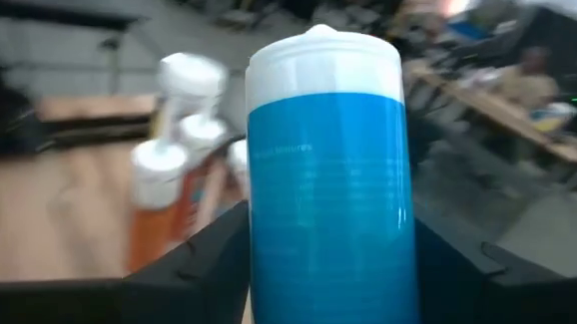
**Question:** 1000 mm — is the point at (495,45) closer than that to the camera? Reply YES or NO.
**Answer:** NO

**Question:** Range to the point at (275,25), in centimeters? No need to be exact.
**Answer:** 535 cm

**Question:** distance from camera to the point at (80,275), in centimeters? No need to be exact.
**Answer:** 43 cm

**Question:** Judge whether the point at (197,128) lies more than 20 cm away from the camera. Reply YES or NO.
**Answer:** YES

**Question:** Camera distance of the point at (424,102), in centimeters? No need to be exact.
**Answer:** 280 cm

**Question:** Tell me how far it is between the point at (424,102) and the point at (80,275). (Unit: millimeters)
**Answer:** 2871 mm

